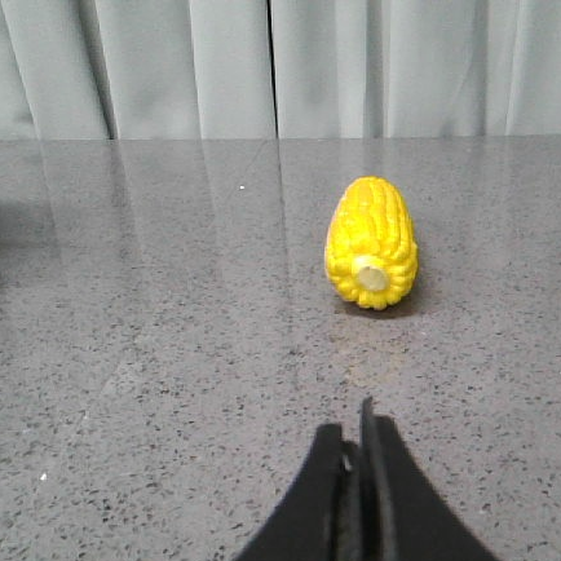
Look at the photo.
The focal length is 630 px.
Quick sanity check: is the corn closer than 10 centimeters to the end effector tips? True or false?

false

